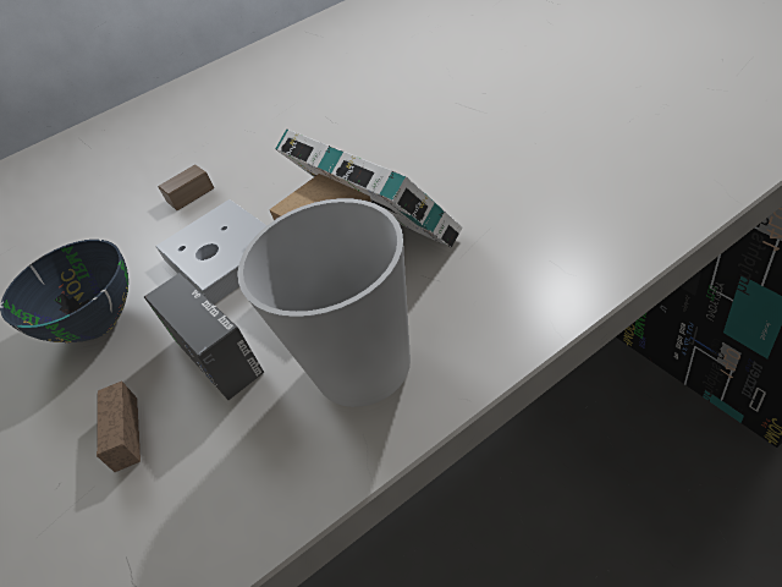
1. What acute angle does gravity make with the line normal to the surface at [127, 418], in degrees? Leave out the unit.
88
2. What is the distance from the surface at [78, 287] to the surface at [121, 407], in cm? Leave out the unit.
14.9
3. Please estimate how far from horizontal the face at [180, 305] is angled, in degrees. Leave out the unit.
0
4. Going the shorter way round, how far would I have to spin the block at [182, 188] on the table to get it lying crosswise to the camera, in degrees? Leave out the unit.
41
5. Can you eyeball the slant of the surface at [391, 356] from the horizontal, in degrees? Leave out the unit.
82
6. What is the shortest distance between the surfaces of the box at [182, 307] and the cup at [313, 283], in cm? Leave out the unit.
2.9
